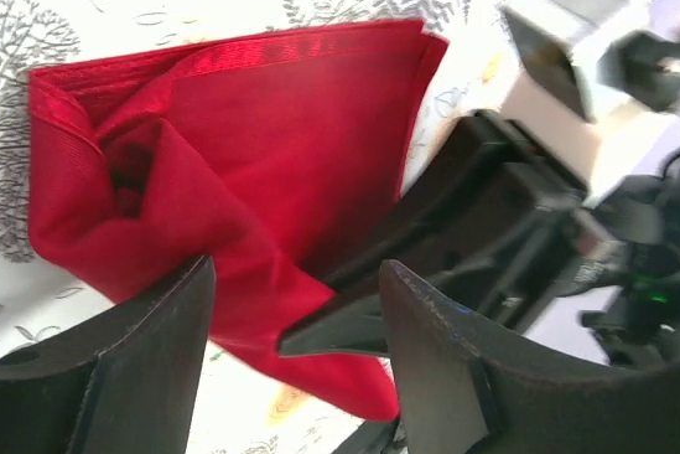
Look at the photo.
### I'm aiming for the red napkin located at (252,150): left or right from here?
Left

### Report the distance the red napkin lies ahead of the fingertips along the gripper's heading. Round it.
Around 5 cm

